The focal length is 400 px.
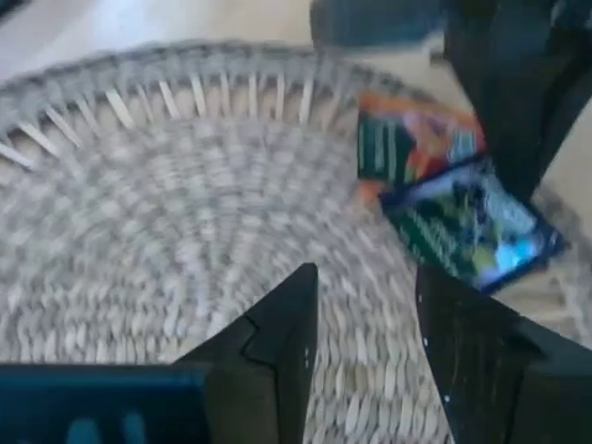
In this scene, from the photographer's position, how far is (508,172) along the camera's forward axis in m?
0.176

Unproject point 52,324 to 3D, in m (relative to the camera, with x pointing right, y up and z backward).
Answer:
(-0.097, -0.041, -0.165)

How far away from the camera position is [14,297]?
0.170 meters

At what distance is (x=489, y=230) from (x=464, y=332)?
12.3 cm

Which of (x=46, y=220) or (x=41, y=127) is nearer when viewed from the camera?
(x=46, y=220)

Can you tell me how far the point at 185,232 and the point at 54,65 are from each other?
150 millimetres

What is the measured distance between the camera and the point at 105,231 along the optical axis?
18.9 centimetres

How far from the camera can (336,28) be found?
0.127m

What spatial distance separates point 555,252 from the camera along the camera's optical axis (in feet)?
0.591

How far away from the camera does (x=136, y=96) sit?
0.773 feet

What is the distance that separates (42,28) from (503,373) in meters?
0.329

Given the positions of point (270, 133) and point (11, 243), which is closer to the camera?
point (11, 243)

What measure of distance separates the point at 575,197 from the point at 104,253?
24.1 centimetres

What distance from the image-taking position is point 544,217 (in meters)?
0.186

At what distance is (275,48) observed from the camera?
10.30 inches

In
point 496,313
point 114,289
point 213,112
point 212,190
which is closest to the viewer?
point 496,313

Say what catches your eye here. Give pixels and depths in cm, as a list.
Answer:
- orange tea sachet (408,141): 20.8 cm

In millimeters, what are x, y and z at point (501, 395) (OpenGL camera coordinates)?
(34, -29, -63)
